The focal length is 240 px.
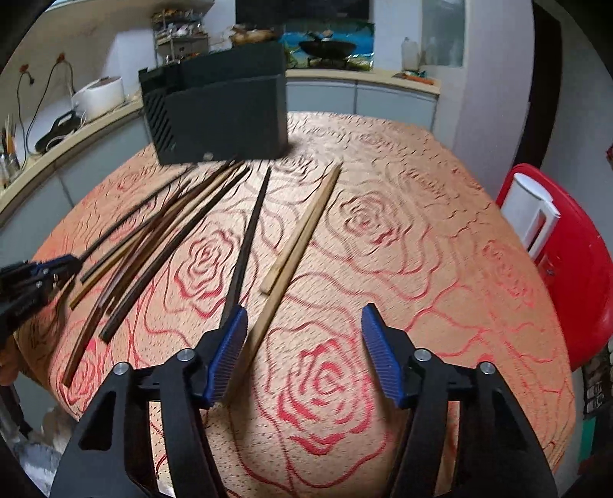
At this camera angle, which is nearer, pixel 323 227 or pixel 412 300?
pixel 412 300

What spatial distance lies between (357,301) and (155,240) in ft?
0.591

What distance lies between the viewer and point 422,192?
0.242 metres

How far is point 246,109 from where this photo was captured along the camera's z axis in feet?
0.803

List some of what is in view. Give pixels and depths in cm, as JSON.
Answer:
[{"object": "pale bamboo chopstick", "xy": [291, 264], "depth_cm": 16.7}]

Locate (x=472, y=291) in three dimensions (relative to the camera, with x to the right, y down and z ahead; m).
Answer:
(0.129, 0.031, 0.146)

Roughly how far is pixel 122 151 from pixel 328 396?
0.975m

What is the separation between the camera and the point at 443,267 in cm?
16.4

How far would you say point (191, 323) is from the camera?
0.133 meters

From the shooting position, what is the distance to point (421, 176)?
27.3cm

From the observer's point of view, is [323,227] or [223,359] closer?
[223,359]

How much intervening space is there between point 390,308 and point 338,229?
0.082 metres

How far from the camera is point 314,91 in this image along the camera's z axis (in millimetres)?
909

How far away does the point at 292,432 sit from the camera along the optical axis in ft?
0.295

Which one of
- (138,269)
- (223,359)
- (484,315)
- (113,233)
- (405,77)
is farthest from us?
(405,77)

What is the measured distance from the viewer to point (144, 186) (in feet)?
0.886

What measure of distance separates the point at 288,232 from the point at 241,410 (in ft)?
0.449

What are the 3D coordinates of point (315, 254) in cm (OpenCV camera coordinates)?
(0.8, 0.2, 17.5)
